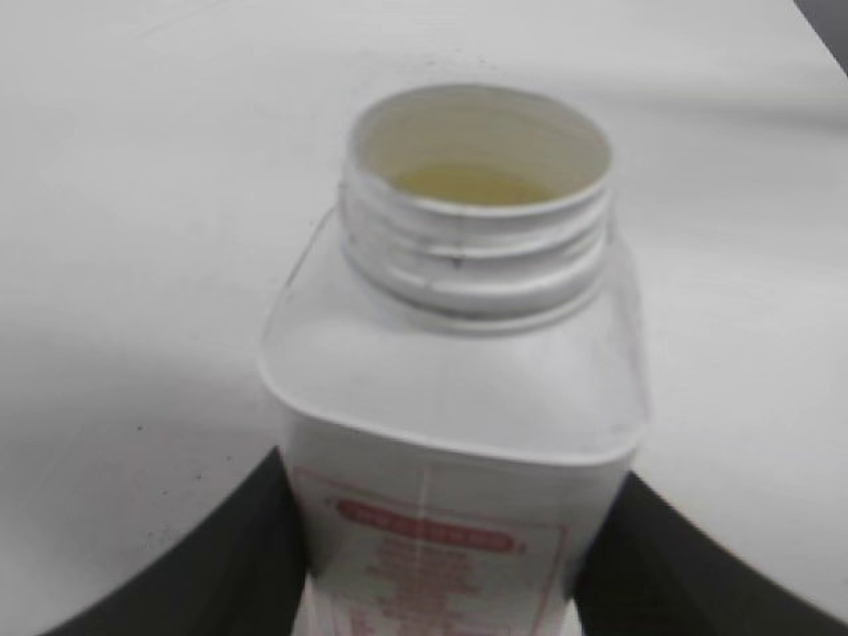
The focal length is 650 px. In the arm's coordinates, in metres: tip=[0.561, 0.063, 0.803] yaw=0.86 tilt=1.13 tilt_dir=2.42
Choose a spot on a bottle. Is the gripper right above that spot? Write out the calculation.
Bottle: pixel (472, 520)
Spot straight below the gripper: (424, 574)
Gap right in the picture ~ 0.003 m
Gap up in the picture ~ -0.023 m (measured parallel to the ground, though from here the point appears above the landing spot)
Picture right, in the arm's axes = (cos(yaw), sin(yaw)) = (cos(0.86), sin(0.86)) = (0.652, 0.758)
Picture up, in the arm's axes = (-sin(yaw), cos(yaw)) = (-0.758, 0.652)
Move = gap right * picture right + gap up * picture up = 0.003 * (0.652, 0.758) + (-0.023) * (-0.758, 0.652) = (0.019, -0.013) m
Target = tip + move = (0.561, 0.063) + (0.019, -0.013) = (0.580, 0.050) m
Length of the move = sqrt(0.019**2 + (-0.013)**2) = 0.023 m
Lined up (within 0.02 m)? 0.023 >= 0.02, so no
